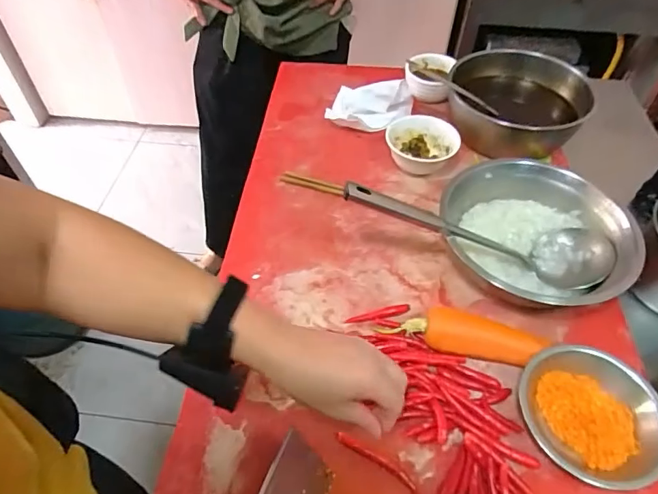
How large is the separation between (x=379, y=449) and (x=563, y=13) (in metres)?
1.530

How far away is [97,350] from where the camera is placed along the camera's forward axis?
1.206 metres

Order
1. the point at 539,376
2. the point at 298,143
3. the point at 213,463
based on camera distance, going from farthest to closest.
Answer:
1. the point at 298,143
2. the point at 539,376
3. the point at 213,463

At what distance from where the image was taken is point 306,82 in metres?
0.875

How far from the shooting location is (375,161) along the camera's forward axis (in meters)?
0.735

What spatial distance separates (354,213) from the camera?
0.665 m

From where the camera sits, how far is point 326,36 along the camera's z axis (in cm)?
98.0

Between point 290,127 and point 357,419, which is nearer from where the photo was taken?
point 357,419

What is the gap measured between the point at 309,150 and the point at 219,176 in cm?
54.7

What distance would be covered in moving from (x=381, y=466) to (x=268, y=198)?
0.394 metres

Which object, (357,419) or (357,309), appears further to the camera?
(357,309)

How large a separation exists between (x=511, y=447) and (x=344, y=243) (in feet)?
1.025

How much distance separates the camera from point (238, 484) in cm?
44.4

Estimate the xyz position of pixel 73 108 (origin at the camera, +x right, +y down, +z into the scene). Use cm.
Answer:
(-109.3, -59.1, 193.2)

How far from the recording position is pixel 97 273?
320mm

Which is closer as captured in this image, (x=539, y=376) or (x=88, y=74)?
(x=539, y=376)

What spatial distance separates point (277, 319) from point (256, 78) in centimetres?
78.5

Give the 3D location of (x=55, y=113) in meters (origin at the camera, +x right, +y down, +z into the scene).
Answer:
(-1.184, -0.576, 1.949)

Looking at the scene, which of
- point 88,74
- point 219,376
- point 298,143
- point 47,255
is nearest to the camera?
point 47,255

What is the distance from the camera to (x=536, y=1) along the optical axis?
146.9 cm

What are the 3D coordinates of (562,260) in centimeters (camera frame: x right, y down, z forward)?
(30.3, 1.8, 60.4)

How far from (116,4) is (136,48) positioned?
6.59 inches

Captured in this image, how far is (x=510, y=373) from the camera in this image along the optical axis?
0.520 m
